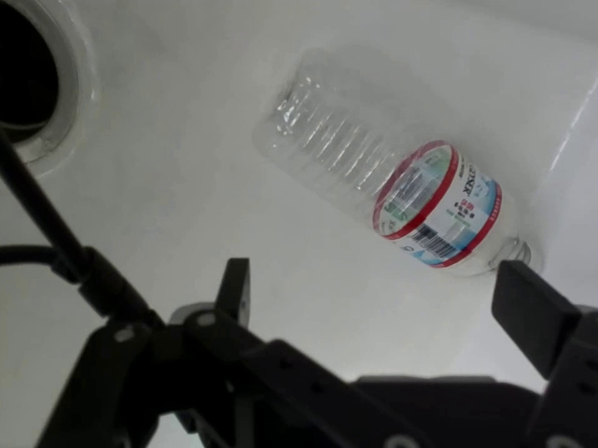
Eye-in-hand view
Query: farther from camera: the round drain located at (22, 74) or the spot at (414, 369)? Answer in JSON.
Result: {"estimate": "spot at (414, 369)"}
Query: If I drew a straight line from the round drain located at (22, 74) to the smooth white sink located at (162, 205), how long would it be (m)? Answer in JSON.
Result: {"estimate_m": 0.111}
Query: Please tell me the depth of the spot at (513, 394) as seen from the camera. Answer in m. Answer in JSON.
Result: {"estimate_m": 0.093}
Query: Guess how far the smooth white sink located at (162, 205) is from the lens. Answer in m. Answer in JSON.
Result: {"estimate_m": 0.301}
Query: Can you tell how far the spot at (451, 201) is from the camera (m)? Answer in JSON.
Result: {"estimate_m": 0.252}
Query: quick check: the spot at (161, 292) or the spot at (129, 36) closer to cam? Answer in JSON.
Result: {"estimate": "spot at (129, 36)"}
